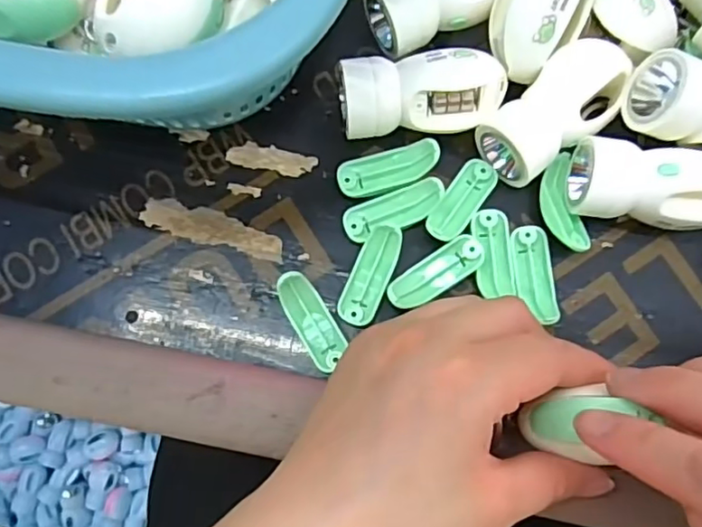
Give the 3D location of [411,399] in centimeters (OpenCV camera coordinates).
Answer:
(1.8, 4.0, 16.9)

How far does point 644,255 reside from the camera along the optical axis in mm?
247

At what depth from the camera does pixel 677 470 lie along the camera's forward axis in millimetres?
155

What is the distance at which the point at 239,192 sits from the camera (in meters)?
0.254

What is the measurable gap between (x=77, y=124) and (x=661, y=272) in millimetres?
253

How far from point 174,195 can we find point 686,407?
0.203 meters

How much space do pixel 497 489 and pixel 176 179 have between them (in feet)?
0.574

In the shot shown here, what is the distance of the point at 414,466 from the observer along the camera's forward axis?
0.538 ft

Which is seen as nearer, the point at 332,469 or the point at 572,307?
the point at 332,469

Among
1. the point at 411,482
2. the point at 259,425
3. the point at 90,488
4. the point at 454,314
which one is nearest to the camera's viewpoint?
the point at 411,482

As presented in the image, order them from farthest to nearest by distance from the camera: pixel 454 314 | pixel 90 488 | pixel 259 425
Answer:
pixel 90 488, pixel 259 425, pixel 454 314

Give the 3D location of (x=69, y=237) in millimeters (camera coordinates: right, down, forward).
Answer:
(-114, -10, 248)

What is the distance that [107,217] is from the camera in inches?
9.84

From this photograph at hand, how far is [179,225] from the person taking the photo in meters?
0.250

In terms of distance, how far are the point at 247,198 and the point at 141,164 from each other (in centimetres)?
4.6

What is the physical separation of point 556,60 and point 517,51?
0.017m

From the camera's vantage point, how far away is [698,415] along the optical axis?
6.52 inches

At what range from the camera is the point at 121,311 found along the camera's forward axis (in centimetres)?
24.1

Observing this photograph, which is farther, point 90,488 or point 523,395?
point 90,488

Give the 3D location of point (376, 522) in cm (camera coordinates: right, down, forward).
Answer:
(0.7, 7.4, 16.2)

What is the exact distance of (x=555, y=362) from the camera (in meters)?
0.186

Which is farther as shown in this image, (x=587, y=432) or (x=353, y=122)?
(x=353, y=122)

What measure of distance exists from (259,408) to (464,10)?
0.178 metres
